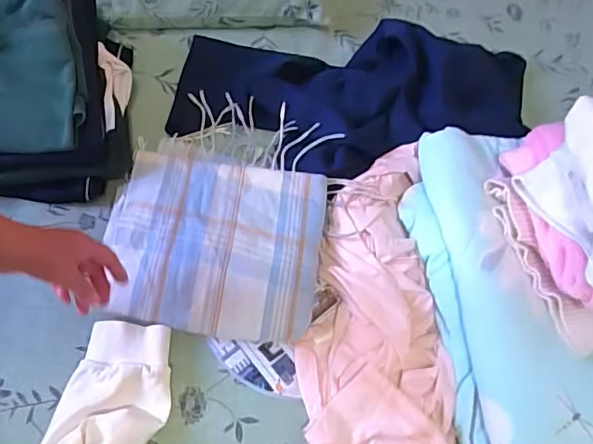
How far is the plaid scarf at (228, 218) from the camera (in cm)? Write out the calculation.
Opposite edges: (215, 123), (215, 340)
True size ~ 29.5 cm
Apparent size = 340 - 123 = 217 px
Focal length ~ 520 px
Distance = focal length * true size / apparent size = 520 * 29.5 / 217 = 70.7 cm
